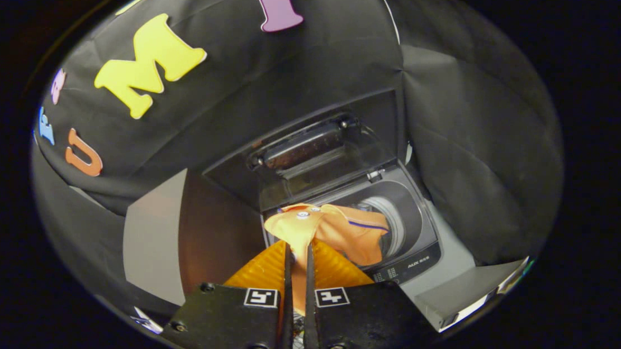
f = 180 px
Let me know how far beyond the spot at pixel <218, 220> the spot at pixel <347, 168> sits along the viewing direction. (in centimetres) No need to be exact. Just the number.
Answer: 8
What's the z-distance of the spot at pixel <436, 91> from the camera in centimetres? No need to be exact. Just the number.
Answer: 41
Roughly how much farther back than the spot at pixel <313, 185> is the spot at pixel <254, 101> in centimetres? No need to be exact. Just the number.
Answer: 10
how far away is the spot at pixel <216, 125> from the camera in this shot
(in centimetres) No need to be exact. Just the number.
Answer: 53
